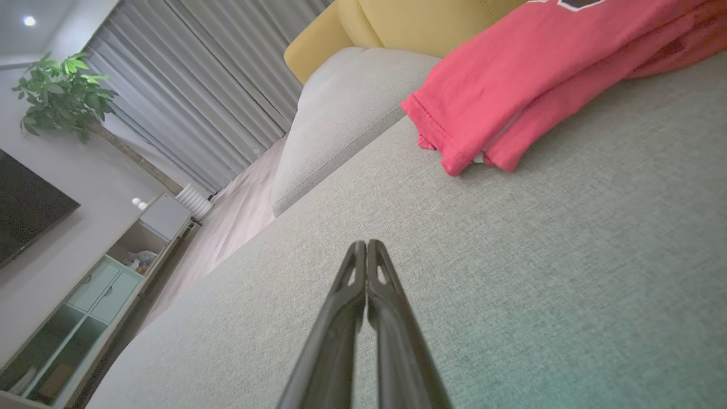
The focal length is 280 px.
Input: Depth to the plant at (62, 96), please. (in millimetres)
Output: Estimated at 2411 millimetres.
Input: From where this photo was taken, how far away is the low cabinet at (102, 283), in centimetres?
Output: The low cabinet at (102, 283) sits about 185.8 centimetres away.
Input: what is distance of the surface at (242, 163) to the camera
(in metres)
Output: The surface at (242, 163) sits about 3.774 metres away.
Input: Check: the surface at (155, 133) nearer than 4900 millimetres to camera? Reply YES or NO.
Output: YES
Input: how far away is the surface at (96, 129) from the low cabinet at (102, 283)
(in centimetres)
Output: About 191.5 centimetres.
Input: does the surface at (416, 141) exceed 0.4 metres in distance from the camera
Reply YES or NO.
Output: NO
